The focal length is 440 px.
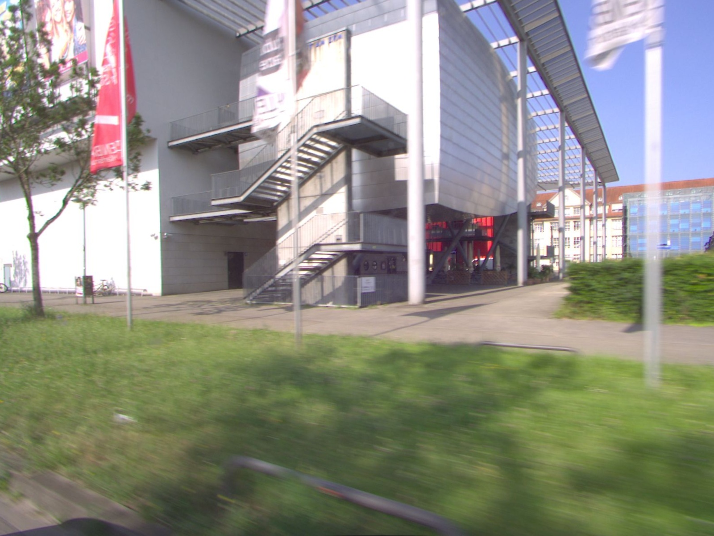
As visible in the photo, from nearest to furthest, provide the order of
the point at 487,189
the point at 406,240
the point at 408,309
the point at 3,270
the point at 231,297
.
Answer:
the point at 408,309, the point at 406,240, the point at 231,297, the point at 487,189, the point at 3,270

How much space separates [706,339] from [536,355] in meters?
4.38

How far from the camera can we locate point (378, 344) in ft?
25.5

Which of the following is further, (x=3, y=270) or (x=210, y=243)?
(x=3, y=270)

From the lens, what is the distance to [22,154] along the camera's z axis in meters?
12.7

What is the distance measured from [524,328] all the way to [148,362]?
25.5 feet

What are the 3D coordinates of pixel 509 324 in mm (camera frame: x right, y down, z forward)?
(3732, 1337, 10509)

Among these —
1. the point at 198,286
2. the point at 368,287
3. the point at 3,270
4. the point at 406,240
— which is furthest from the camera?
the point at 3,270

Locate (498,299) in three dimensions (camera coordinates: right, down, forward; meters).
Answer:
(5.86, 1.24, 17.84)

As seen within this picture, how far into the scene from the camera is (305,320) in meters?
12.4

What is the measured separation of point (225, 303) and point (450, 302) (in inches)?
356

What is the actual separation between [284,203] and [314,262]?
3758 millimetres

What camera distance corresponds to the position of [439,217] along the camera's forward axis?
24041mm

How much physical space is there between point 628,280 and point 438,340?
5.72 m

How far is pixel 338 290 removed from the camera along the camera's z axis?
605 inches

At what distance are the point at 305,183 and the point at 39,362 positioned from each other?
44.3 ft

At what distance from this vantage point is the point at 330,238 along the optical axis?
18.2 metres

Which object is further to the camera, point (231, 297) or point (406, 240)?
point (231, 297)

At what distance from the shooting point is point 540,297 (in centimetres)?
1841

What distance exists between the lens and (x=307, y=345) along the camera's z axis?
295 inches

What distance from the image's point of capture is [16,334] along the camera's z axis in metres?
8.94

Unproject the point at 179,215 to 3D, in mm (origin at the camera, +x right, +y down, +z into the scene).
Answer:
(-9854, -2764, 24864)
